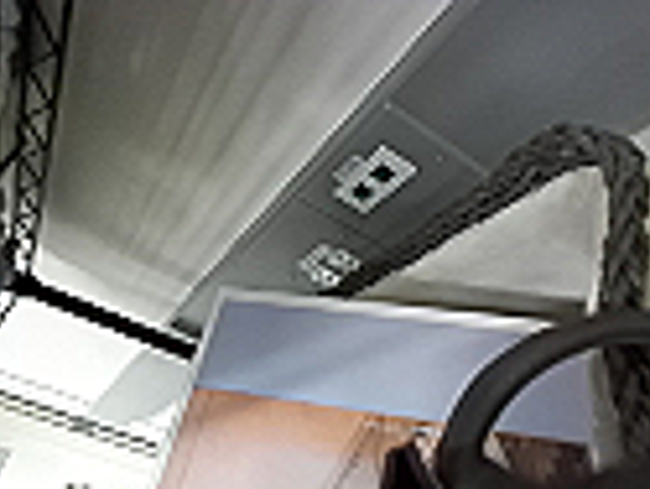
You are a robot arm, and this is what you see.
Input: what depth is the spot at pixel (111,361) at
Use millimeters. A rough figure will do.
Output: 989
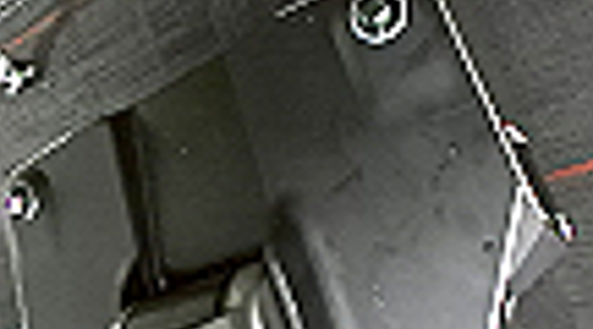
Input: what depth is the spot at pixel (129,271) at
Use millimeters. A rough figure will do.
Output: 573
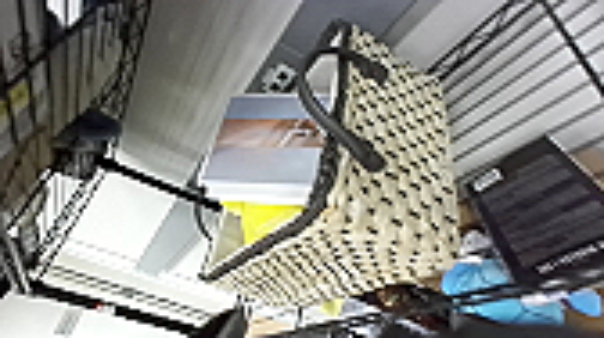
Input: what depth is the spot at pixel (325,37) at
Use millimeters. A rough figure will do.
Output: 422
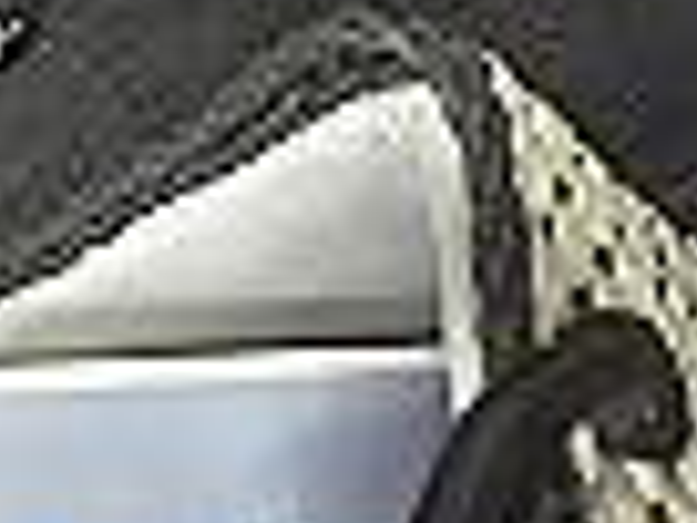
Input: what depth is the spot at pixel (76,158) at
Use millimeters. A rough figure will do.
Output: 1034
